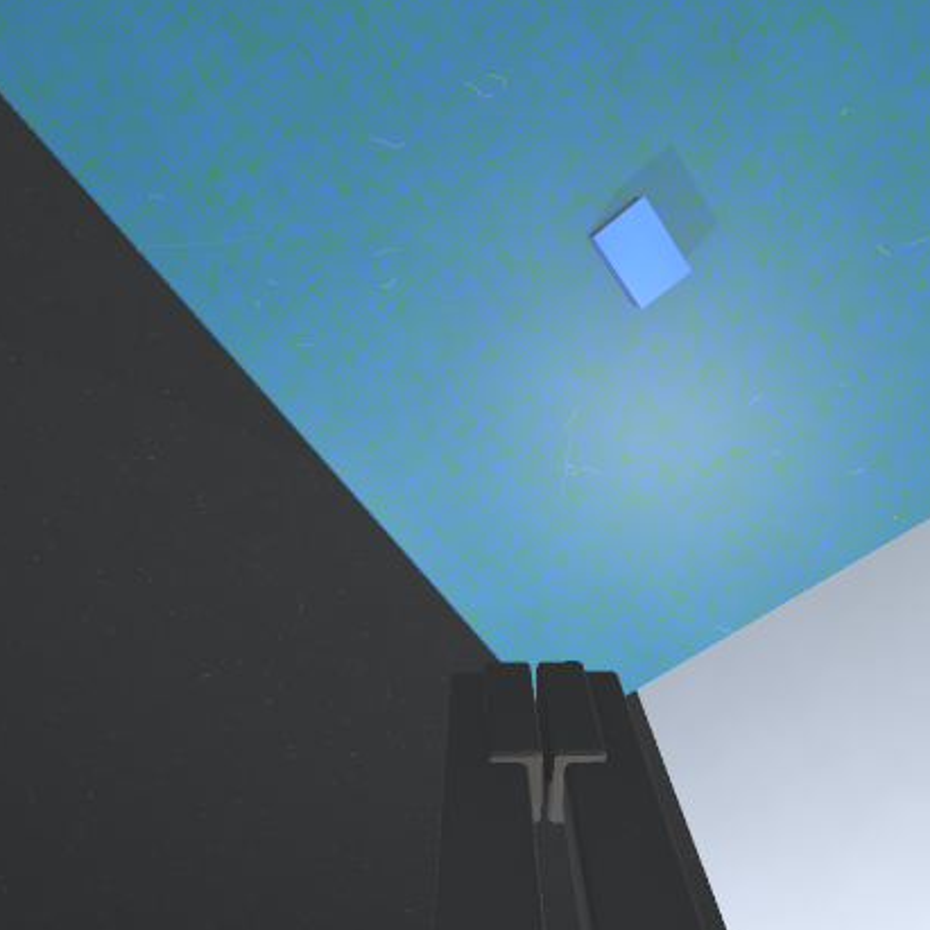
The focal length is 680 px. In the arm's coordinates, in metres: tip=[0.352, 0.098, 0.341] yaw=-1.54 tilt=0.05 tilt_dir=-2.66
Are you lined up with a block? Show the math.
Block: pixel (639, 252)
Going straight down, the gripper lands at: (481, 360)
Gap right in the picture ~ 0.078 m
Gap up in the picture ~ 0.055 m
Picture right, in the arm's axes = (cos(yaw), sin(yaw)) = (cos(-1.54), sin(-1.54)) = (0.031, -1.000)
Picture up, in the arm's axes = (-sin(yaw), cos(yaw)) = (1.000, 0.031)
Move = gap right * picture right + gap up * picture up = 0.078 * (0.031, -1.000) + 0.055 * (1.000, 0.031) = (0.057, -0.076) m
Target = tip + move = (0.352, 0.098) + (0.057, -0.076) = (0.409, 0.022) m
Length of the move = sqrt(0.057**2 + (-0.076)**2) = 0.095 m
Lined up (within 0.02 m)? 0.095 >= 0.02, so no
